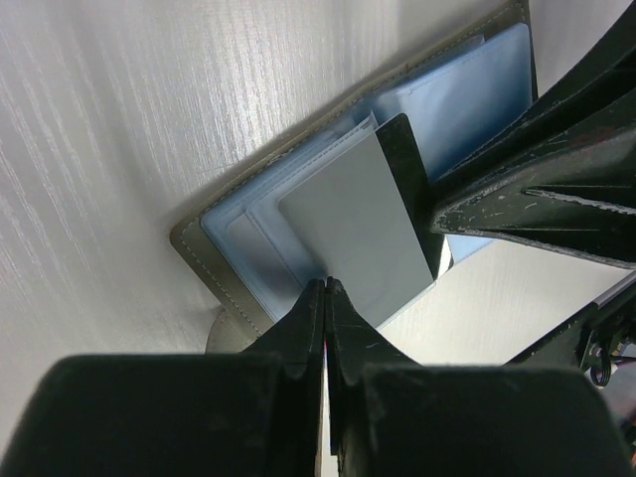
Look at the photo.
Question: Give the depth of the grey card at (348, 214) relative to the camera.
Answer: Approximately 14.0 cm.

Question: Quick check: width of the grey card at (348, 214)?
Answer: Approximately 3.9 cm.

